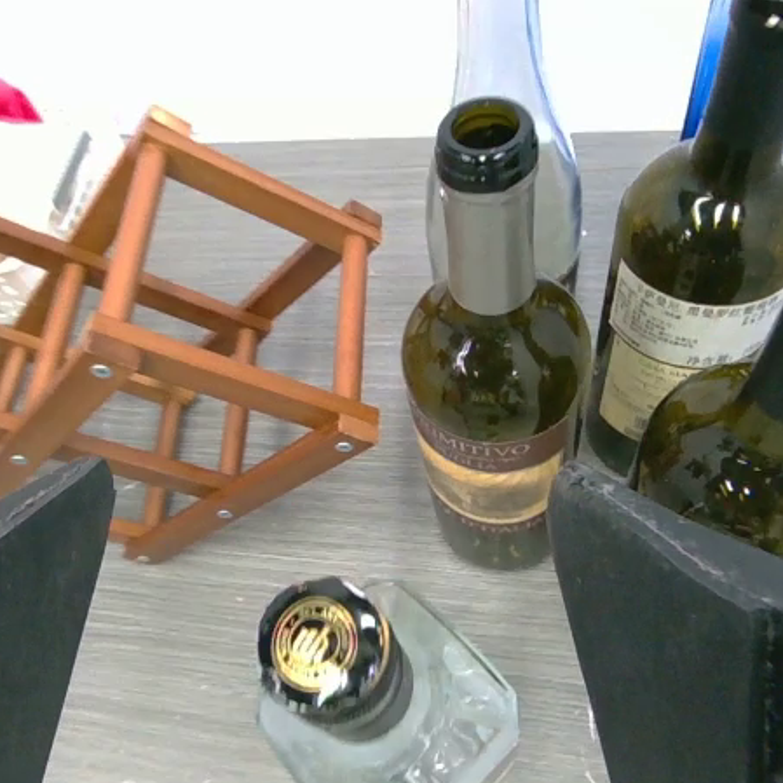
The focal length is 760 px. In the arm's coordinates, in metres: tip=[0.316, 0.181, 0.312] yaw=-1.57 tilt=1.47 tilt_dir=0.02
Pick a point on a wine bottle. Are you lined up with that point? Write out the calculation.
Wine bottle: at (714, 227)
Going straight down, the gripper lands at: (447, 737)
Offset right in the image ≈ 0.128 m
Offset up in the image ≈ 0.135 m
Image right, in the arm's axes = (cos(yaw), sin(yaw)) = (cos(-1.57), sin(-1.57)) = (0.001, -1.000)
Image up, in the arm's axes = (-sin(yaw), cos(yaw)) = (1.000, 0.001)
Move = offset right × image right + offset up × image up = 0.128 × (0.001, -1.000) + 0.135 × (1.000, 0.001) = (0.135, -0.128) m
Target = tip + move = (0.316, 0.181) + (0.135, -0.128) = (0.451, 0.053) m
Distance to move = √(0.135² + (-0.128)²) = 0.186 m
Lined up (within 0.02 m)? 0.186 ≥ 0.02, so no
